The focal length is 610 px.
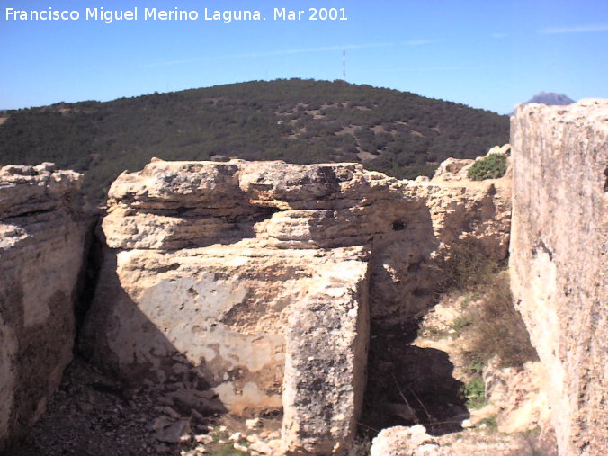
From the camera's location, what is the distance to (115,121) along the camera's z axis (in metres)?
31.0

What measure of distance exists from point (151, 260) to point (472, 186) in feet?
12.9

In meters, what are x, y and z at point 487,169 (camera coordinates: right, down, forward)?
(2.55, -0.81, 8.38)

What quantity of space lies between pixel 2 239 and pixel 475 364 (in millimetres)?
4863

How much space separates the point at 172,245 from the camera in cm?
659

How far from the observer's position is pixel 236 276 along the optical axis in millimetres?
6449

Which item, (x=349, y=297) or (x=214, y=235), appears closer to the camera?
(x=349, y=297)

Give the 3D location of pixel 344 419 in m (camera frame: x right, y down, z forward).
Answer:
(0.34, 1.63, 5.13)

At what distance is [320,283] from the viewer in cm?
600

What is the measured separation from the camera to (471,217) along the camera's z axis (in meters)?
7.46

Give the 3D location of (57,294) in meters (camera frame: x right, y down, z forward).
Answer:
(-2.55, 0.69, 6.24)

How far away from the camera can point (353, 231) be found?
678 cm

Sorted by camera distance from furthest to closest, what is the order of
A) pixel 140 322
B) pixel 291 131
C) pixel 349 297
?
pixel 291 131 → pixel 140 322 → pixel 349 297

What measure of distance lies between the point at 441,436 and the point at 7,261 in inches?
160

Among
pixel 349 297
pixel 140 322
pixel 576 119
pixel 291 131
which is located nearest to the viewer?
pixel 576 119

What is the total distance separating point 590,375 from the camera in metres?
3.63

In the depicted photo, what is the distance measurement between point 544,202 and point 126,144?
2506cm

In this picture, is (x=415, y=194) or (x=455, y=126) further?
(x=455, y=126)

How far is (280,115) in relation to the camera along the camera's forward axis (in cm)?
3028

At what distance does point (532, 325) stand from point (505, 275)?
5.42 feet

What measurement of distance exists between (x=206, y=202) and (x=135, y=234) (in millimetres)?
851

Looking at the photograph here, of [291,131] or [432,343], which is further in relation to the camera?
[291,131]

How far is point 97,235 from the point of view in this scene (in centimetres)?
691
